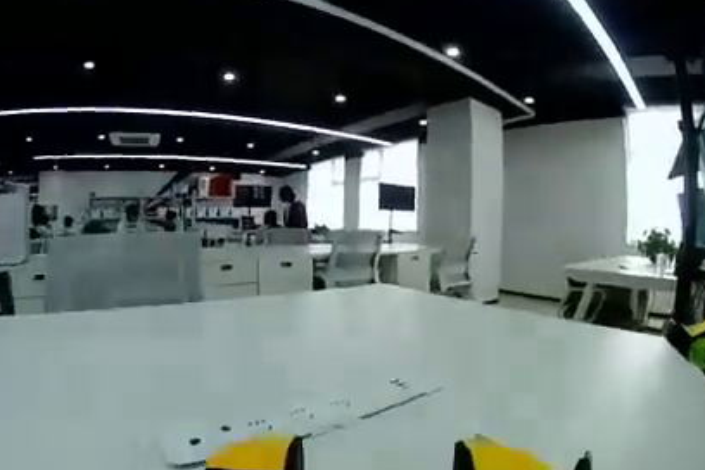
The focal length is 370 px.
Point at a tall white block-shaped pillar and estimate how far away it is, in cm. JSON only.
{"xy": [465, 159], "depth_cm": 415.2}
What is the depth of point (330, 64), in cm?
383.5
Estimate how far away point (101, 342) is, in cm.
45.5
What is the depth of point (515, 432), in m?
0.290
